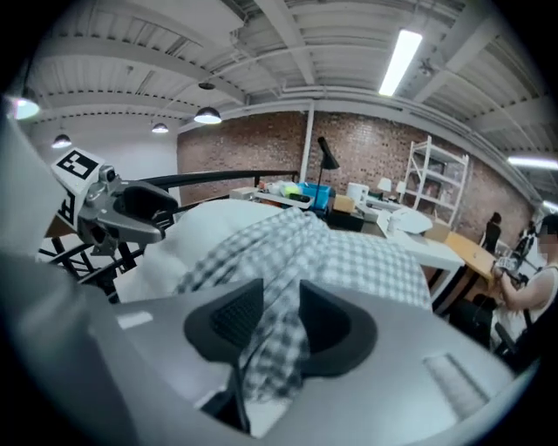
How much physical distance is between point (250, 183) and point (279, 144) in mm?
1297

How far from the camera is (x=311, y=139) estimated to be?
2.56 m

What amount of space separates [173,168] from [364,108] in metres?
7.05

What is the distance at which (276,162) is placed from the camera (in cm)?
304.7

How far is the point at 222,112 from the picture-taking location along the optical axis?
9.724 ft

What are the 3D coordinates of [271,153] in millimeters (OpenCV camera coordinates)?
(-226, -1560, 3026)

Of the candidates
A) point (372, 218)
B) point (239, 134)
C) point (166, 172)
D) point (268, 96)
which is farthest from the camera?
point (166, 172)

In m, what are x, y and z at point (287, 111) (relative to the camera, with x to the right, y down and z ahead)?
(0.148, -2.458, 2.546)

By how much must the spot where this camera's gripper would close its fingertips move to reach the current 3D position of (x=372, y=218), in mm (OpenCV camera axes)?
(664, -47, 724)

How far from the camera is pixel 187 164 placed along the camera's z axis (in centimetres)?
451.4

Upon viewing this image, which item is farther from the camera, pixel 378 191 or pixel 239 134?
pixel 239 134

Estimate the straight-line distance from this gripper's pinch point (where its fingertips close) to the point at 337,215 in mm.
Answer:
702

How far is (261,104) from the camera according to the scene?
247.1 cm

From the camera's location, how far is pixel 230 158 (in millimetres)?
3553

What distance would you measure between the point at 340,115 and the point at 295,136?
1.07m

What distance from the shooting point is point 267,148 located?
119.34 inches

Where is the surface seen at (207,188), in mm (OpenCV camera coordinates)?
(-2618, -1037, 4317)

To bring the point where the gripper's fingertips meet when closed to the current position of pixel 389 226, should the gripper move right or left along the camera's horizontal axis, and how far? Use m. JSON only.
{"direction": "right", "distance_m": 0.678}

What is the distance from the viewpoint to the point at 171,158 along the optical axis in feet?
14.71

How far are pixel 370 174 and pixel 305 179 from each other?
1.37 metres

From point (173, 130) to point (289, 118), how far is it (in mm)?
5190

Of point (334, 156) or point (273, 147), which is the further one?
point (273, 147)

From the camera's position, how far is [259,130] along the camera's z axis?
2956 millimetres

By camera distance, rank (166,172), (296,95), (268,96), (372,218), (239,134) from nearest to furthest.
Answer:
(372,218), (296,95), (268,96), (239,134), (166,172)

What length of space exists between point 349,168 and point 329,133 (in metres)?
0.84

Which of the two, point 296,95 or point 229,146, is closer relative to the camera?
point 296,95
